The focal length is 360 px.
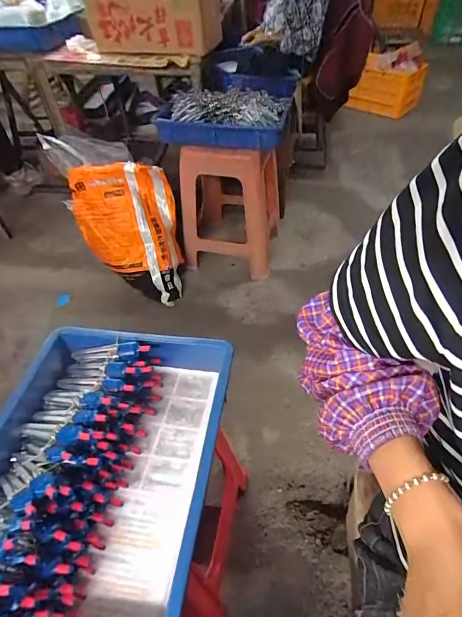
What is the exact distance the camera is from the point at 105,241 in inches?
50.21

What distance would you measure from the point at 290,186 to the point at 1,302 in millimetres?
1440

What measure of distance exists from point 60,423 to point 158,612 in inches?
9.70

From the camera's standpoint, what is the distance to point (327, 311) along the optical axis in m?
0.353

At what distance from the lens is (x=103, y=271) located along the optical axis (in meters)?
1.582

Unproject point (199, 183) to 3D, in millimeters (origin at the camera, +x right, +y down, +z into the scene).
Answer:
(-101, -424, 1313)

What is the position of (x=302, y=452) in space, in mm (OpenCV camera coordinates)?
(203, 402, 968)

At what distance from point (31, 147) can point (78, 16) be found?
877mm

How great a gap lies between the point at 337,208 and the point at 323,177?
7.52 inches

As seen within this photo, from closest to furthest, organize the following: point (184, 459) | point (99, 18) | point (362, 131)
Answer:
point (184, 459) < point (99, 18) < point (362, 131)

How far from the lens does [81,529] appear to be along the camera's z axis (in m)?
0.412

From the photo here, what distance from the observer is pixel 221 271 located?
1.482 meters

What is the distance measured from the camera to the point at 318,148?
2108 mm

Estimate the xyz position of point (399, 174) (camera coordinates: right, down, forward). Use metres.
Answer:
(1.051, -0.822, 2.245)

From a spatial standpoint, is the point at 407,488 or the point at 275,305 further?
the point at 275,305

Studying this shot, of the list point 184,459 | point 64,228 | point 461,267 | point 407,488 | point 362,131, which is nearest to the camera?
point 461,267

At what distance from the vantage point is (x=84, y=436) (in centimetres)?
42.6

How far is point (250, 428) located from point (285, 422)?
0.354 ft

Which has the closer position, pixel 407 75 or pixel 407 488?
pixel 407 488

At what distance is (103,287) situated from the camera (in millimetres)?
1487

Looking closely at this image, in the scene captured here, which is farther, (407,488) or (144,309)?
(144,309)

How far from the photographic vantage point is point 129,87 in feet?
8.020

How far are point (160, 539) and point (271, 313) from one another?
3.301 feet
